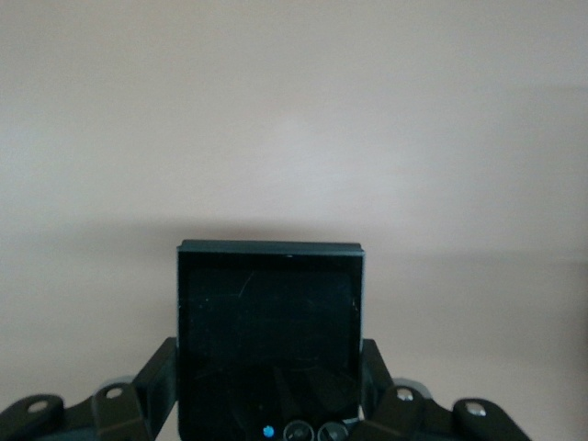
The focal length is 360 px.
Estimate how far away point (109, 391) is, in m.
0.11
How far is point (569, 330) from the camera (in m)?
0.31
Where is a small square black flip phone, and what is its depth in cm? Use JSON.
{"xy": [270, 310], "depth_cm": 13.3}
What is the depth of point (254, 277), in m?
0.13
